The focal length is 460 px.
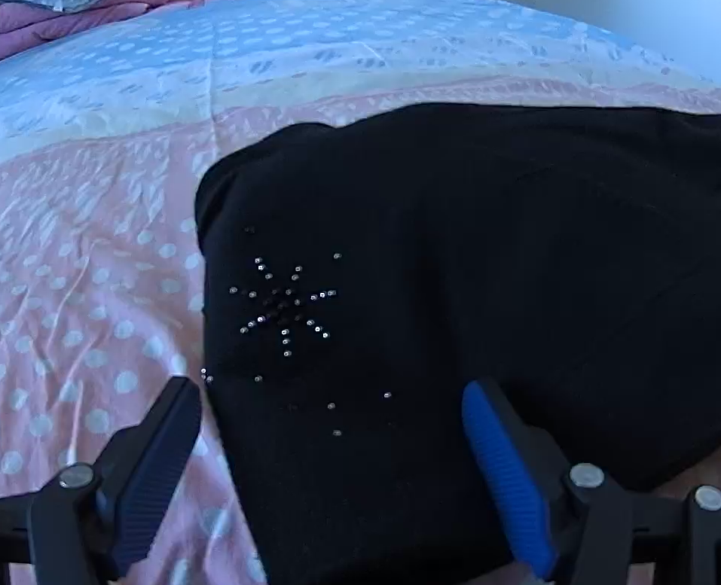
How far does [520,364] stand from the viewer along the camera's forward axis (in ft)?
0.381

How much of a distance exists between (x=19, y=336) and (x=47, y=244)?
0.080m

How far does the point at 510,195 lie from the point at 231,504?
0.418 ft

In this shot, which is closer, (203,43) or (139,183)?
(139,183)

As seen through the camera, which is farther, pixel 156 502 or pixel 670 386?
pixel 670 386

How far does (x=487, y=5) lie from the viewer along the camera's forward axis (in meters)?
0.871

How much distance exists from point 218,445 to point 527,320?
0.322ft

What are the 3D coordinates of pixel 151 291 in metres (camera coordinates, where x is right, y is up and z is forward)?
(-0.092, 0.000, 0.190)

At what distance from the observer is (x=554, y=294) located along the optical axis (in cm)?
12.4

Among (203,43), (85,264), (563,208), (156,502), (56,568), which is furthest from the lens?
(203,43)

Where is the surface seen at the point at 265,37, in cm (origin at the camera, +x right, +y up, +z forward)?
(-13.4, 37.1, 59.0)

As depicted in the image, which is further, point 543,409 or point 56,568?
point 543,409

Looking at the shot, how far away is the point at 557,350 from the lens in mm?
116

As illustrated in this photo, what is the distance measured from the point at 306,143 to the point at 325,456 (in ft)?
0.357

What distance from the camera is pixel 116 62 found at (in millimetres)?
555

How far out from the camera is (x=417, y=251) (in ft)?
0.448

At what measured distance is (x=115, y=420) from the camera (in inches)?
5.47

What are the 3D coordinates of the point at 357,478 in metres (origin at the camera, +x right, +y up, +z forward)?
(0.000, -0.043, 0.101)

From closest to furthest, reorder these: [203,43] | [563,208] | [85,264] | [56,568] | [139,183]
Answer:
[56,568], [563,208], [85,264], [139,183], [203,43]

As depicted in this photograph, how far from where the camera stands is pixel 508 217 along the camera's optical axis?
5.44 inches

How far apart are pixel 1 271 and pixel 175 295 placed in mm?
124

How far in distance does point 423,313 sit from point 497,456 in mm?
49

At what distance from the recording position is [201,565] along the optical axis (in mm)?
107
